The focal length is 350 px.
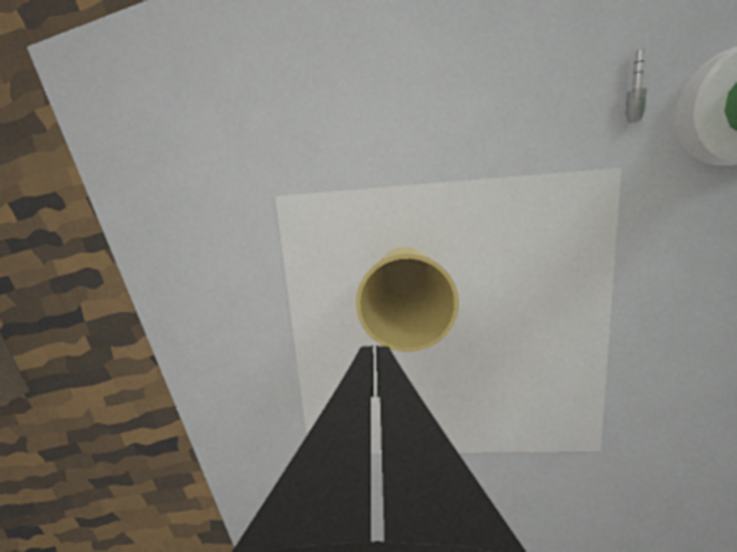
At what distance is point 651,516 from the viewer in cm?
37.5

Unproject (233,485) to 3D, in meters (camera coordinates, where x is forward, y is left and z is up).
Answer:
(0.411, 0.158, -0.245)

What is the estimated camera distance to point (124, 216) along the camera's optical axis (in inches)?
13.75

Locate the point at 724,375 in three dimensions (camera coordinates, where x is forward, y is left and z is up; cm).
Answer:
(33.5, -34.1, -9.6)

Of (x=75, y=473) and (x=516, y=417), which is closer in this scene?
(x=516, y=417)

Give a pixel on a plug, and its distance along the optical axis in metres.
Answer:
[636,91], 0.279 metres

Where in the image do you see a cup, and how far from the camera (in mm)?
[406, 301], 319 mm

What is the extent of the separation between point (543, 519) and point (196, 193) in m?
0.503

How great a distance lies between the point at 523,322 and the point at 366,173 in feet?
0.676

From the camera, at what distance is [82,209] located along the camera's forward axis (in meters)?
1.031

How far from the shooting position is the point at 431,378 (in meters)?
0.359

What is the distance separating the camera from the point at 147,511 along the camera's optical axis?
4.143ft

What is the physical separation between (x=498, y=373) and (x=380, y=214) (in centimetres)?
19.6

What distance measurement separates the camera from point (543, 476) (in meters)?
0.375

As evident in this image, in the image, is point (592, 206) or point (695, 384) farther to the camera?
point (695, 384)

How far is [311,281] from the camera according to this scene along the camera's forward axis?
34.6cm

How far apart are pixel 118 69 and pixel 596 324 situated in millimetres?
501

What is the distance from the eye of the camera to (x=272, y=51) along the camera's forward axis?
0.305m

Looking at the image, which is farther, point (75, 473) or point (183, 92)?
point (75, 473)
